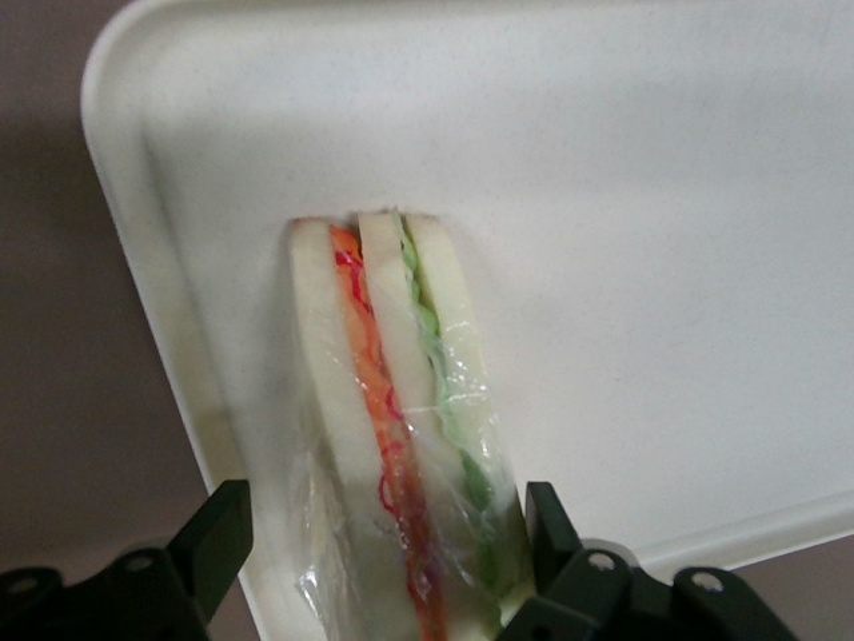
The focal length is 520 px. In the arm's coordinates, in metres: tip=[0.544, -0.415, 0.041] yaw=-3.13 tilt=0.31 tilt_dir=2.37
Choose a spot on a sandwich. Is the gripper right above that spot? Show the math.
Sandwich: pixel (394, 401)
Where the gripper would land: (392, 493)
Gap right in the image ≈ -0.001 m
Gap up in the image ≈ 0.042 m
Image right, in the arm's axes = (cos(yaw), sin(yaw)) = (cos(-3.13), sin(-3.13)) = (-1.000, -0.012)
Image up, in the arm's axes = (-sin(yaw), cos(yaw)) = (0.012, -1.000)
Move = gap right · image right + gap up · image up = -0.001 · (-1.000, -0.012) + 0.042 · (0.012, -1.000) = (0.002, -0.042) m
New position = tip + move = (0.544, -0.415) + (0.002, -0.042) = (0.546, -0.457) m
Length of the move = √(0.002² + (-0.042)²) = 0.042 m
Lined up (within 0.02 m)? 0.042 ≥ 0.02, so no
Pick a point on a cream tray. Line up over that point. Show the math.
Cream tray: pixel (641, 200)
Where the gripper would land: (392, 493)
Gap right in the image ≈ 0.099 m
Gap up in the image ≈ 0.082 m
Image right, in the arm's axes = (cos(yaw), sin(yaw)) = (cos(-3.13), sin(-3.13)) = (-1.000, -0.012)
Image up, in the arm's axes = (-sin(yaw), cos(yaw)) = (0.012, -1.000)
Move = gap right · image right + gap up · image up = 0.099 · (-1.000, -0.012) + 0.082 · (0.012, -1.000) = (-0.098, -0.083) m
New position = tip + move = (0.544, -0.415) + (-0.098, -0.083) = (0.446, -0.498) m
Length of the move = √((-0.098)² + (-0.083)²) = 0.128 m
Lined up already (within 0.02 m)? 0.128 ≥ 0.02, so no
